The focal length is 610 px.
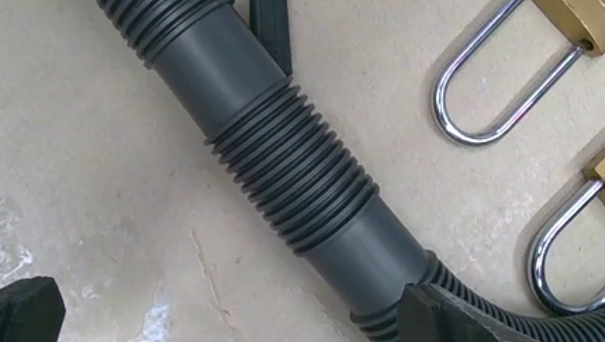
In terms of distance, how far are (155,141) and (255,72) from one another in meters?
0.063

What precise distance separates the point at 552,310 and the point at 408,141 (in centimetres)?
11.0

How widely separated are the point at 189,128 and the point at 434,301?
0.574 ft

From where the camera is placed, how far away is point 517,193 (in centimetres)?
30.9

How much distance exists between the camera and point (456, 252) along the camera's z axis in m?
0.300

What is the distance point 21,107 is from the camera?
259mm

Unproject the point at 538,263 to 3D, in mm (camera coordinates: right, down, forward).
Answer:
(115, 46, 305)

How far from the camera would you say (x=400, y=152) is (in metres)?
0.296

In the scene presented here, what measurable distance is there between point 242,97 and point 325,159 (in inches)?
1.61

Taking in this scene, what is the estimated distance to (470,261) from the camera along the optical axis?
0.990 ft

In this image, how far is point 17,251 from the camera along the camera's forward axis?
0.256 meters

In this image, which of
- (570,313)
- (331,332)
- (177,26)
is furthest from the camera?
(570,313)

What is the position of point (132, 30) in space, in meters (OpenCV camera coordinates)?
(-0.067, -0.055, 0.235)

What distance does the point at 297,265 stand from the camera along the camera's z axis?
283 millimetres

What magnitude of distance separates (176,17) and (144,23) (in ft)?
0.043

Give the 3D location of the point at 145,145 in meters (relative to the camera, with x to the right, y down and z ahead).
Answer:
(-0.071, -0.011, 0.270)

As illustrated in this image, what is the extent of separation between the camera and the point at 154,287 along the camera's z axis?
0.881 ft

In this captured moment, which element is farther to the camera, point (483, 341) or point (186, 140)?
point (186, 140)

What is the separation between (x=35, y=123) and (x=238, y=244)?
105mm

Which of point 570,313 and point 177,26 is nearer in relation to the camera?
point 177,26

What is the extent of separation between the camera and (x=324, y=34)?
290 mm

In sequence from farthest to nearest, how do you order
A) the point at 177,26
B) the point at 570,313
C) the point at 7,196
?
the point at 570,313 → the point at 7,196 → the point at 177,26

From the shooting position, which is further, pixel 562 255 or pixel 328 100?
pixel 562 255
